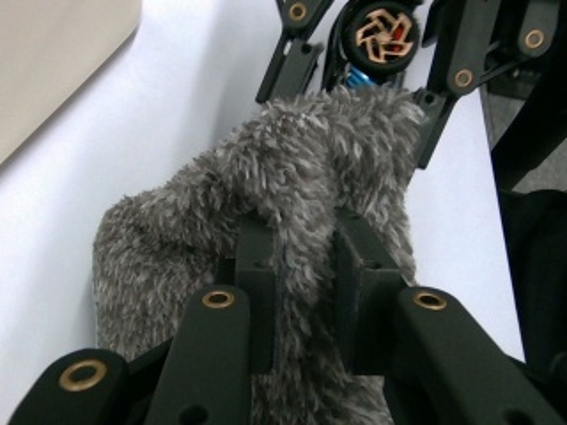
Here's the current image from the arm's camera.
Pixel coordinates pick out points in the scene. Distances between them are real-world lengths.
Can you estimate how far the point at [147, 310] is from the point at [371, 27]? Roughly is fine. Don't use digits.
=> eleven centimetres
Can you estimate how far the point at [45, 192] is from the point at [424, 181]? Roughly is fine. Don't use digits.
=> twenty centimetres
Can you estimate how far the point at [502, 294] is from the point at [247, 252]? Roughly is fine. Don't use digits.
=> seventeen centimetres
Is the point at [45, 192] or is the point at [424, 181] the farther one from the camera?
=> the point at [424, 181]
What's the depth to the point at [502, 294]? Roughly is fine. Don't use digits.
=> twenty centimetres
